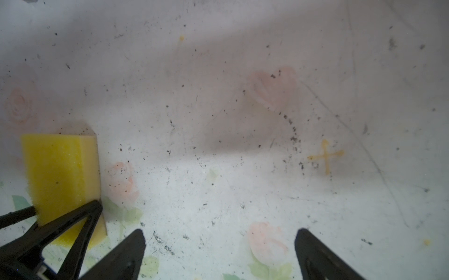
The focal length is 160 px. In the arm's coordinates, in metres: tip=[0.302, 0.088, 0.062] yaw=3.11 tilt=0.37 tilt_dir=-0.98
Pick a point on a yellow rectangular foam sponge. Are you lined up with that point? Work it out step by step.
Yellow rectangular foam sponge: at (59, 158)
Spot straight below the gripper: (234, 194)
Error right in the image ≈ -0.170 m
Error up in the image ≈ 0.028 m
Image right, in the arm's axes = (cos(yaw), sin(yaw)) = (cos(3.11), sin(3.11)) = (-1.000, 0.032)
Image up, in the arm's axes = (-sin(yaw), cos(yaw)) = (-0.032, -1.000)
Move = error right * image right + error up * image up = -0.170 * (-1.000, 0.032) + 0.028 * (-0.032, -1.000) = (0.169, -0.033) m
Goal = tip + move = (0.302, 0.088) + (0.169, -0.033) = (0.471, 0.055) m
Length of the move = sqrt(0.169^2 + (-0.033)^2) = 0.172 m
Lined up (within 0.02 m)? 0.172 >= 0.02, so no
